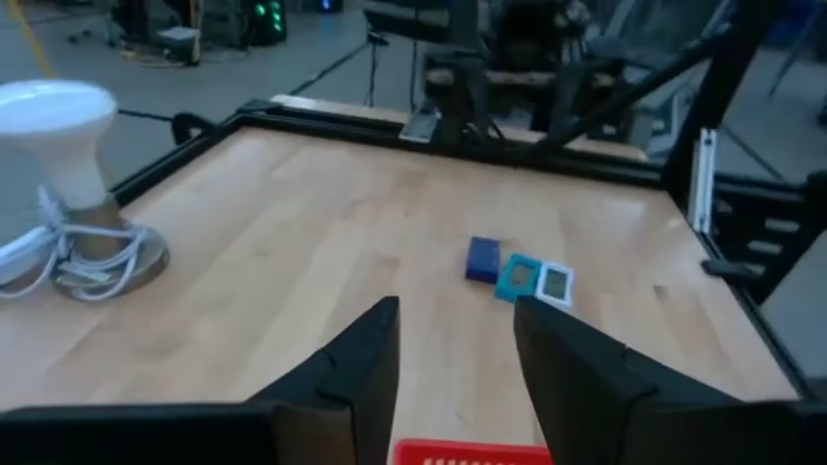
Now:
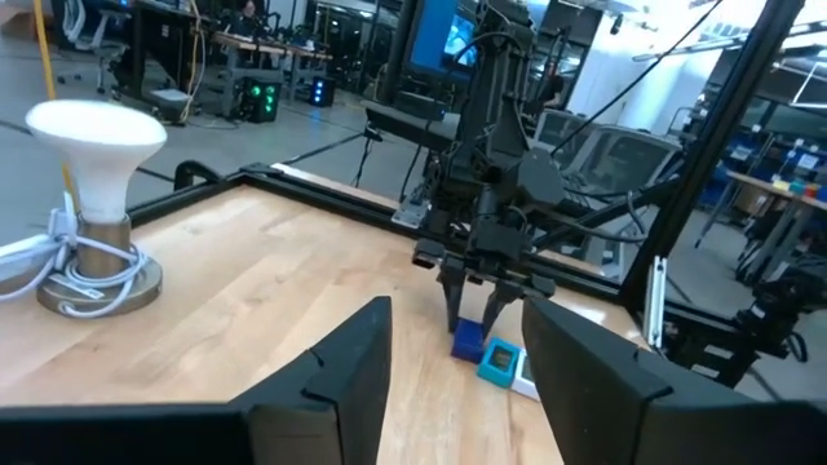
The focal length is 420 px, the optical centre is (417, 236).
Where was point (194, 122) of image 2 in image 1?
[206, 58]
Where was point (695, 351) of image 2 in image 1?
[753, 228]
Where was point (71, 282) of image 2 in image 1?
[78, 268]
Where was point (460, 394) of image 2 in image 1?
[476, 319]
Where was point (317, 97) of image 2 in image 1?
[325, 3]
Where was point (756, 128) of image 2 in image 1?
out of view
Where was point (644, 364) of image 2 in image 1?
on the gripper
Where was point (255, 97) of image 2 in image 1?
[261, 17]
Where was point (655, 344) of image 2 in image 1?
[702, 229]
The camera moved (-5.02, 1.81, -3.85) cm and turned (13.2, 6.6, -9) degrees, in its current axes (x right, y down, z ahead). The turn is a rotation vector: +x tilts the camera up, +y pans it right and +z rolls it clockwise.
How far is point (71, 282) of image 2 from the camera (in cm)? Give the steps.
Same point in image 1: (78, 268)
Lens distortion: small
Without the rotation = (78, 268) rotated by (-13.2, -6.6, 9) degrees = (-33, 311)
Shift in x = -33 - 71 = -104 px
Pixels from centre = -33 - 417 = -450 px
Depth = (focal length * move right - pixels from centre * move ahead) / shift = (420 * (-5.02) - (-450) * (-3.85)) / (-104) = (-2108.4 - 1732.5) / (-104) = -3840.9 / (-104) = 36.9 cm
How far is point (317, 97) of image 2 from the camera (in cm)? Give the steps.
Same point in image 1: (325, 3)
Lens distortion: small
Without the rotation = (325, 3) rotated by (-13.2, -6.6, 9) degrees = (313, 99)
Shift in x = 313 - 317 = -4 px, too small to triangulate
Depth ≈ 546.9 cm
